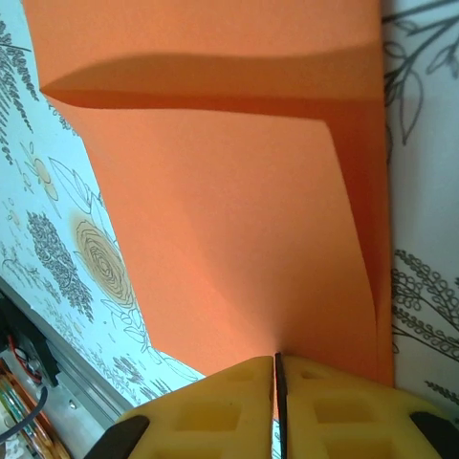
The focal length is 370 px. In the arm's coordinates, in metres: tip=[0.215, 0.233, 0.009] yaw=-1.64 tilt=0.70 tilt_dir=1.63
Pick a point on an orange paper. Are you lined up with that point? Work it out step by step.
Orange paper: at (228, 119)
Spot straight below the gripper: (279, 371)
Gap right in the picture ≈ -0.008 m
Gap up in the picture ≈ 0.062 m
Picture right, in the arm's axes = (cos(yaw), sin(yaw)) = (cos(-1.64), sin(-1.64)) = (-0.069, -0.998)
Picture up, in the arm's axes = (-sin(yaw), cos(yaw)) = (0.998, -0.069)
Move = gap right × picture right + gap up × picture up = -0.008 × (-0.069, -0.998) + 0.062 × (0.998, -0.069) = (0.062, 0.004) m
Goal = tip + move = (0.215, 0.233) + (0.062, 0.004) = (0.277, 0.237) m
Distance to move = √(0.062² + 0.004²) = 0.062 m
Lined up (within 0.02 m)? 0.062 ≥ 0.02, so no
